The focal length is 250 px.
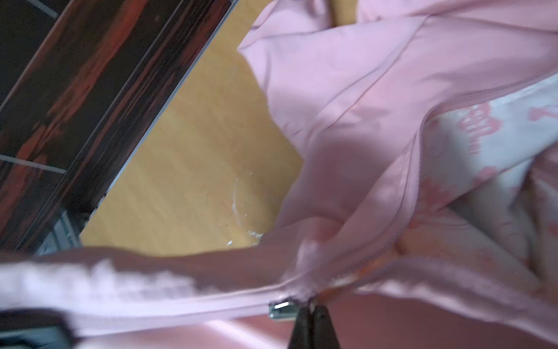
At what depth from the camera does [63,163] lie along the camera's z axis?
1.707 feet

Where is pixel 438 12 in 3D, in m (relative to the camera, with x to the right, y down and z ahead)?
(0.162, -0.153, 0.233)

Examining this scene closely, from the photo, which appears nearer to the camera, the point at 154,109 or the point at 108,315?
the point at 108,315

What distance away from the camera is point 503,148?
17.9 cm

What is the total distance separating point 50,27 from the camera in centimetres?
41.6

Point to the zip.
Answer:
[414, 174]

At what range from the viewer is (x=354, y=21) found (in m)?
0.343

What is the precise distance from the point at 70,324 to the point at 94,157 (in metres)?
0.523

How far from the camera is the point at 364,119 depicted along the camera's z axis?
0.253m

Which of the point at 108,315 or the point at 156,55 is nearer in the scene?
the point at 108,315

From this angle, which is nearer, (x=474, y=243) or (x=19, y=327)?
(x=19, y=327)

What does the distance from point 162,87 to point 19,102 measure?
20.8 cm

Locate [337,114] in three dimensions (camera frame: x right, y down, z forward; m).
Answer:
(0.066, -0.061, 0.267)

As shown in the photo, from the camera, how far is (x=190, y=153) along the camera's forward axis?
0.435 meters

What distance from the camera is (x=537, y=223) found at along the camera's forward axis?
17.0cm

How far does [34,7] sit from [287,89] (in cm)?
37.4

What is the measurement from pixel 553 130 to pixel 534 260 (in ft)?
0.311

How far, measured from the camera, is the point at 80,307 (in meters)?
0.113
